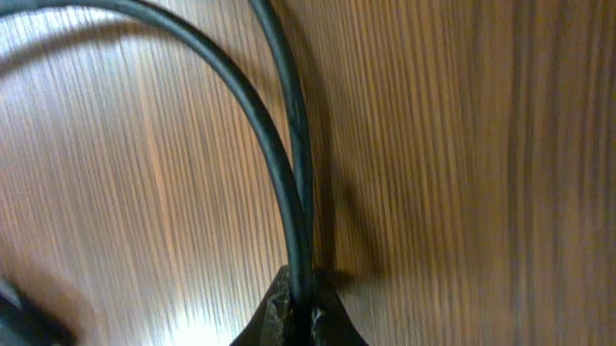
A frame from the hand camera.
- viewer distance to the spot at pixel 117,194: 113 mm.
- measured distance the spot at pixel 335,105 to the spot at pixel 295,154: 20 mm.
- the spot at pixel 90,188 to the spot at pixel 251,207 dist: 62 mm.
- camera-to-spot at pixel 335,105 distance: 98 mm.
